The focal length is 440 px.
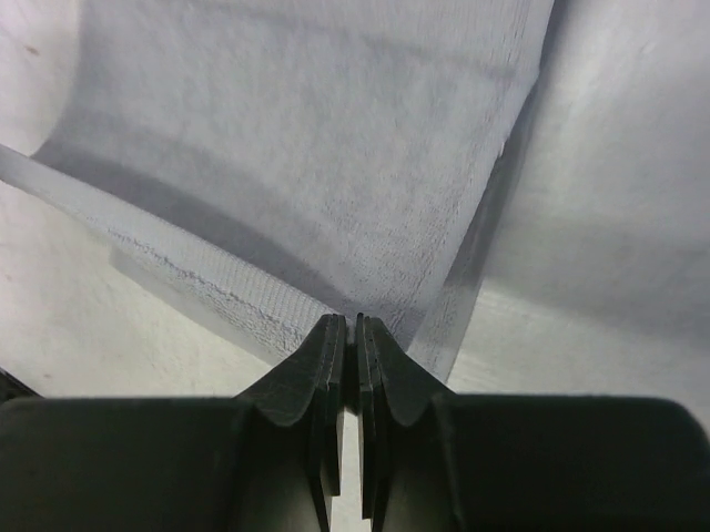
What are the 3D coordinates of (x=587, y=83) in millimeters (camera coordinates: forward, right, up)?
(149, 81, 63)

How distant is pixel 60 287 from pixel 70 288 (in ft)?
0.06

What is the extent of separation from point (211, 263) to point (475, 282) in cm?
11.1

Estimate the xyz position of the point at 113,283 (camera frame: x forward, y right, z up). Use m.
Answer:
(0.330, -0.182, -0.014)

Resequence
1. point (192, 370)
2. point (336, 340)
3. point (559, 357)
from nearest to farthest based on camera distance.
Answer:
1. point (336, 340)
2. point (559, 357)
3. point (192, 370)

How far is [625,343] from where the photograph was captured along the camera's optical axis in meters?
0.17

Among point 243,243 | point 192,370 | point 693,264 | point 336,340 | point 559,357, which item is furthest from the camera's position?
point 192,370

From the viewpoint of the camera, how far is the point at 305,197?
21.3 cm

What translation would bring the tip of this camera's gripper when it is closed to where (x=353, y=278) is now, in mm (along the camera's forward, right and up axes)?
(56, 3, 12)

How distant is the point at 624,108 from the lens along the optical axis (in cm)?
14.6

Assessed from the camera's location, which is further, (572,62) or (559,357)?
(559,357)

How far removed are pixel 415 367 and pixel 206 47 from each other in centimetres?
20.6

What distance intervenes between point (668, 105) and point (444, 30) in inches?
3.22

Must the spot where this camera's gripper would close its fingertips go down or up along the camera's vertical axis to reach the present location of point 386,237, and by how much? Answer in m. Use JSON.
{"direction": "up", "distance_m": 0.031}

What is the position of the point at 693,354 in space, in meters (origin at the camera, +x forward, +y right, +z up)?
(0.157, 0.124, -0.033)

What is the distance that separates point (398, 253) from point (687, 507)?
0.17m

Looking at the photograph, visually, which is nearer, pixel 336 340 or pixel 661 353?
pixel 336 340

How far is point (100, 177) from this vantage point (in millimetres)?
275

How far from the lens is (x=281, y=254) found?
0.738ft

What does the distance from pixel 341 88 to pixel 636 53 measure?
11.1 cm

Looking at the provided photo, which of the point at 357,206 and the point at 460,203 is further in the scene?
the point at 357,206

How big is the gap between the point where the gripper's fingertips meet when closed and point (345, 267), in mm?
60

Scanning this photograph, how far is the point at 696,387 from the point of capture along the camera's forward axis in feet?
0.52

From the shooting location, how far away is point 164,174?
25.5 centimetres

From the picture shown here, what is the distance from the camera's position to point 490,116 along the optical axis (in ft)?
0.55

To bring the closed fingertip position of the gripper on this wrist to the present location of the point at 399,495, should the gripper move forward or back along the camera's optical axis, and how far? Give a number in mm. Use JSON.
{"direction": "back", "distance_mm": 96}

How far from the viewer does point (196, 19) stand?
0.22 metres
